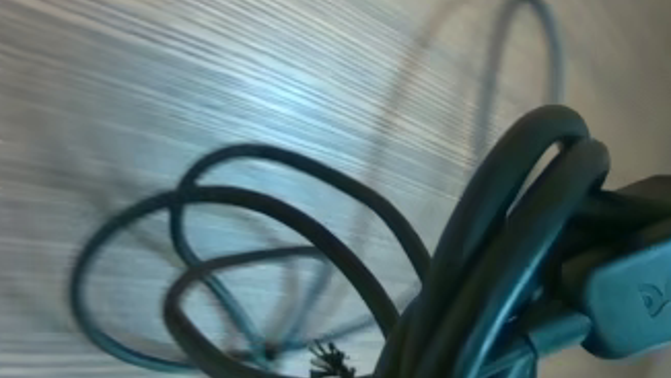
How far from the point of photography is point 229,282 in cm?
32.2

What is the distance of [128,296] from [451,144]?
0.683 ft

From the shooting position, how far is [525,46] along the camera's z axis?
0.422 m

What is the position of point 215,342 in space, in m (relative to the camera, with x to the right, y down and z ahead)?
(-0.057, 0.073, 0.327)

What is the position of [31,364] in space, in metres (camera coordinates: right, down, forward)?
(-0.116, 0.067, 0.268)

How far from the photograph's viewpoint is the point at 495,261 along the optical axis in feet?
0.267

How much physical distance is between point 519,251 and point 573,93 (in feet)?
1.436

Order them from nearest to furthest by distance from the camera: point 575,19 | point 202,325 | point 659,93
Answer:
1. point 202,325
2. point 575,19
3. point 659,93

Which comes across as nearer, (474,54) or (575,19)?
(474,54)

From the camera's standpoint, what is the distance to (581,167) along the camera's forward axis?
9.1 cm

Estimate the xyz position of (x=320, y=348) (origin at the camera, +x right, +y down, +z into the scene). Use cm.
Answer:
(-0.7, 8.6, 36.6)

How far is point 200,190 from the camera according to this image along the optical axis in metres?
0.292

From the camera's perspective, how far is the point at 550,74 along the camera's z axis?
45.3 cm

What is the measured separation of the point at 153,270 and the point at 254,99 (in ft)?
0.276

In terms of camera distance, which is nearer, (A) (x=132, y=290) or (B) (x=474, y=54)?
(A) (x=132, y=290)

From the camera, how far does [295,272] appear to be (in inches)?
13.73

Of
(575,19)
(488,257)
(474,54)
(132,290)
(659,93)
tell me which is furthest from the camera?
(659,93)

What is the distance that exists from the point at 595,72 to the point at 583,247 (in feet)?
1.437

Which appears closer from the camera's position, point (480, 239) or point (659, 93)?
point (480, 239)

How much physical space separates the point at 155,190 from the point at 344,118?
0.338 ft

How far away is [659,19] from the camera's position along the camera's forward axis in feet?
1.776

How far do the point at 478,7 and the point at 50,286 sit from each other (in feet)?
0.860

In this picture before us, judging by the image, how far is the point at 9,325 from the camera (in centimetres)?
25.7
